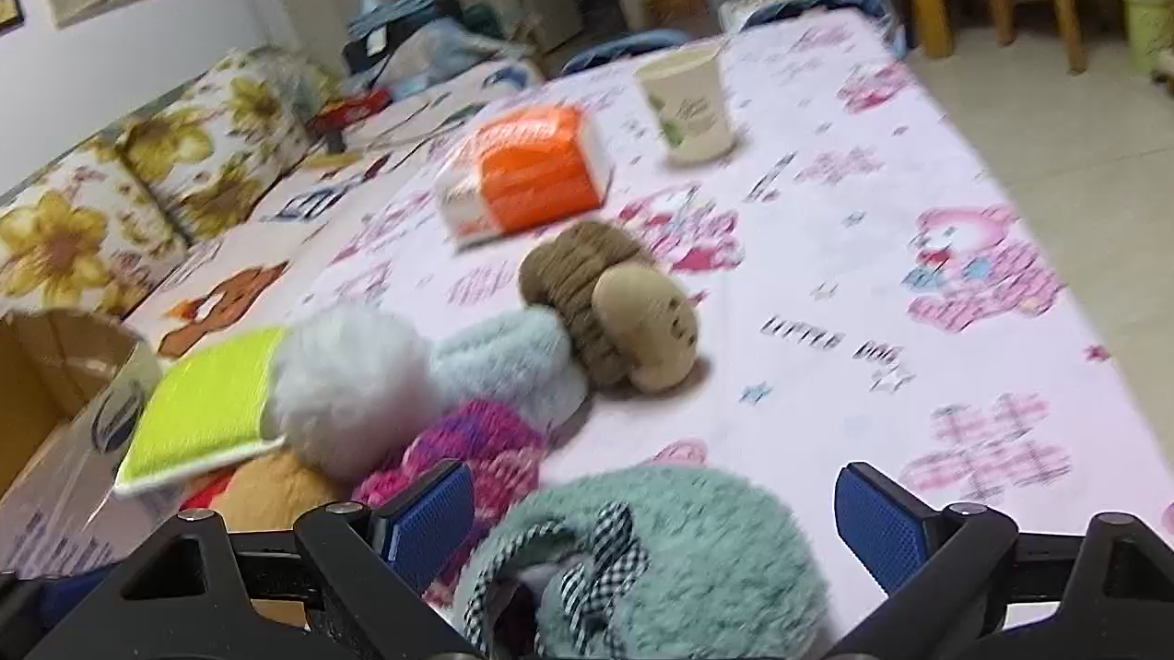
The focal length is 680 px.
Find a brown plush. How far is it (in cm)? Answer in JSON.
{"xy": [630, 324], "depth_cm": 24.7}
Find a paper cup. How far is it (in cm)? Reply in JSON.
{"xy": [682, 86], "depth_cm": 43.4}
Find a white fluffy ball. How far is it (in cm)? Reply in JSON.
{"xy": [349, 373], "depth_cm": 20.3}
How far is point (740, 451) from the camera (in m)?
0.223
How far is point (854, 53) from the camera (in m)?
0.588
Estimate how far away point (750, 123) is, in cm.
48.6
